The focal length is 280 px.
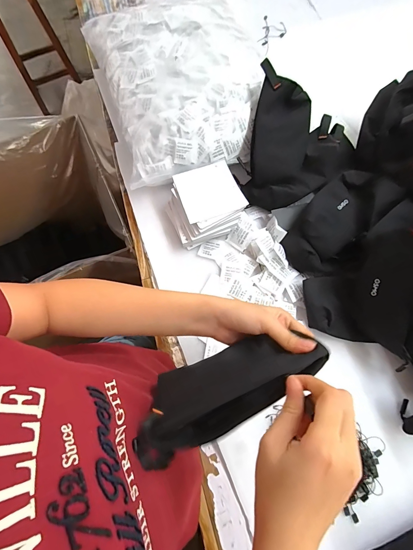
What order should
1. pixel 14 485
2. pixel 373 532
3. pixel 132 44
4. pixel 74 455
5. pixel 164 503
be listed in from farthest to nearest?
pixel 132 44 → pixel 373 532 → pixel 164 503 → pixel 74 455 → pixel 14 485

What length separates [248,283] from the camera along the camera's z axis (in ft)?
1.612

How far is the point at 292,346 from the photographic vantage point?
291 millimetres

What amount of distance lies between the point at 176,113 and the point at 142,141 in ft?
0.259

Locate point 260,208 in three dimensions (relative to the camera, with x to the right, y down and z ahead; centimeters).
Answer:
(10.3, -12.8, 54.3)

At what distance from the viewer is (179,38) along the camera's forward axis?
558mm

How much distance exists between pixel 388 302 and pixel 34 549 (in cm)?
45.1

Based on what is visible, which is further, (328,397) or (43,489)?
(328,397)

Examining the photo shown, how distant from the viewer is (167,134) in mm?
507

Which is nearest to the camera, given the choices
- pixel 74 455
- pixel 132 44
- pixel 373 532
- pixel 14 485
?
pixel 14 485

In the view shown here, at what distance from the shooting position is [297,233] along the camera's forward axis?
0.489 meters

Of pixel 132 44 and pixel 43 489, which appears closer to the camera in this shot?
pixel 43 489

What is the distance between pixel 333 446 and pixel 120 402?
0.586ft

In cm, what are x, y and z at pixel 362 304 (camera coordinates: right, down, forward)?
(24.0, 4.5, 43.4)

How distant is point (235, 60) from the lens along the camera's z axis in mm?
543

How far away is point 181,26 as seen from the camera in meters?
0.569

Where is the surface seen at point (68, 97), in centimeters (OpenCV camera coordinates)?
(-50.5, -64.8, 103.2)

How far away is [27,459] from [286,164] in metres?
0.531

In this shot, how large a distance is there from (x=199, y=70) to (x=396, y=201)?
0.416m

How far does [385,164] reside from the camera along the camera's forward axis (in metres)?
0.473

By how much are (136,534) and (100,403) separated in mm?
95

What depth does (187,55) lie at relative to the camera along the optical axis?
53.0 centimetres
